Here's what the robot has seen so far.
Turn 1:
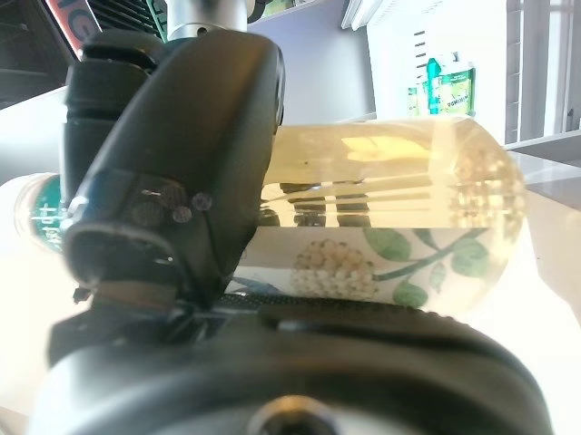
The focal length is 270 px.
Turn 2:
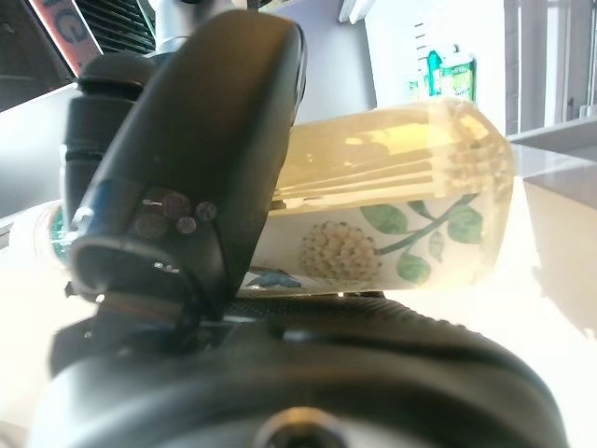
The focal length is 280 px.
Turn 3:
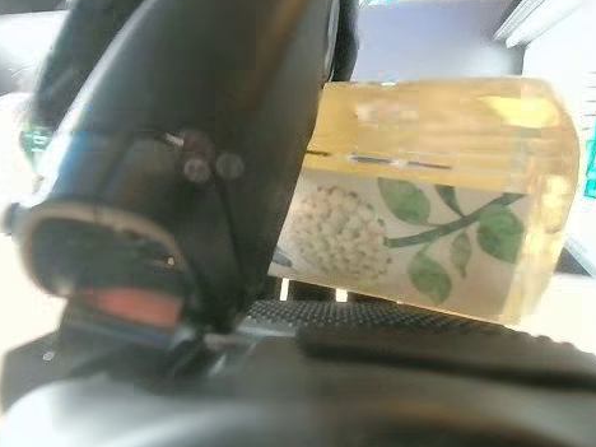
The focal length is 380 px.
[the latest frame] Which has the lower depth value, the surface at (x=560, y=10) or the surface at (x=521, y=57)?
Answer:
the surface at (x=560, y=10)
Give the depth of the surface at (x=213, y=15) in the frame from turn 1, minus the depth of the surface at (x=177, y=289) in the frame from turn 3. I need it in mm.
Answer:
125 mm
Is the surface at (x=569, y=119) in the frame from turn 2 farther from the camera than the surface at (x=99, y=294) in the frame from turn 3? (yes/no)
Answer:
yes
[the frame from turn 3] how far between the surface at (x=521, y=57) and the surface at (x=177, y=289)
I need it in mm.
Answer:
approx. 1049 mm
